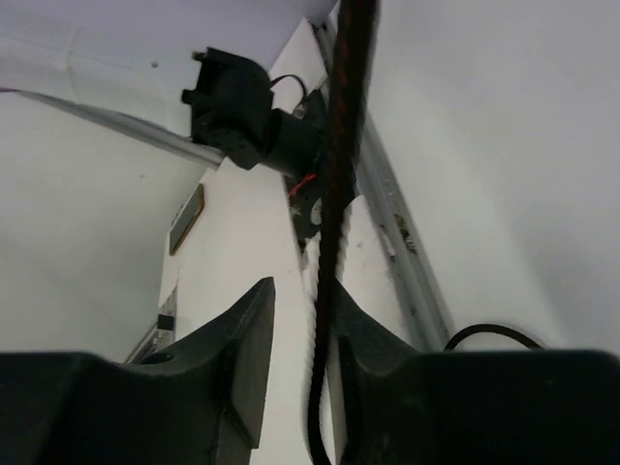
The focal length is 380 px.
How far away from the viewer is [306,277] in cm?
38.9

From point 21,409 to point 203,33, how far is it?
0.653 m

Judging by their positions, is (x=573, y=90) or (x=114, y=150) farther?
(x=114, y=150)

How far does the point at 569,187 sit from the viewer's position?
0.199 m

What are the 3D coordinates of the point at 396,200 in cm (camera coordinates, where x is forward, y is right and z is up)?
(30.8, 6.8, 2.8)

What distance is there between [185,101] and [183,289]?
0.474 metres

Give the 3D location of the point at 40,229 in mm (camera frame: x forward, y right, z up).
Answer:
(897, -644, 15)

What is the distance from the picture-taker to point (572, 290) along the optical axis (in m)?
0.184

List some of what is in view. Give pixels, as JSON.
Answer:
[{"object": "cable", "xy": [342, 145]}]

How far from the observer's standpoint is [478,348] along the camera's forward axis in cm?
21.7

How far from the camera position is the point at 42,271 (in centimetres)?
99.9

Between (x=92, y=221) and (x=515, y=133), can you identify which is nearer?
(x=515, y=133)

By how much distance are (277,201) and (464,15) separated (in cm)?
28.8

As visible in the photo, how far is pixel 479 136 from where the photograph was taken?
0.842ft

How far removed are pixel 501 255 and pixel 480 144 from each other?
7.9 centimetres

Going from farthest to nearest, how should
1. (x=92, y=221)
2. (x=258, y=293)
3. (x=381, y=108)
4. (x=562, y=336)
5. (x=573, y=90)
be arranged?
1. (x=92, y=221)
2. (x=381, y=108)
3. (x=573, y=90)
4. (x=562, y=336)
5. (x=258, y=293)

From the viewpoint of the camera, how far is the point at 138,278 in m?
1.081

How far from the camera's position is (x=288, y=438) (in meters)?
0.338
